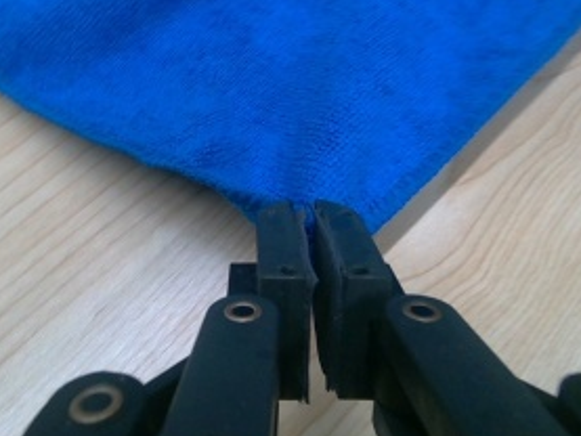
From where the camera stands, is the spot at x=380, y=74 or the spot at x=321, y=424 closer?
The spot at x=321, y=424

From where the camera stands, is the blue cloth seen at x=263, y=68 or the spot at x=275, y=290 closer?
The spot at x=275, y=290

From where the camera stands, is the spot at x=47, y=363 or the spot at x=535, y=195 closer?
The spot at x=47, y=363

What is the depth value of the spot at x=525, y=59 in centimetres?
16.8 cm

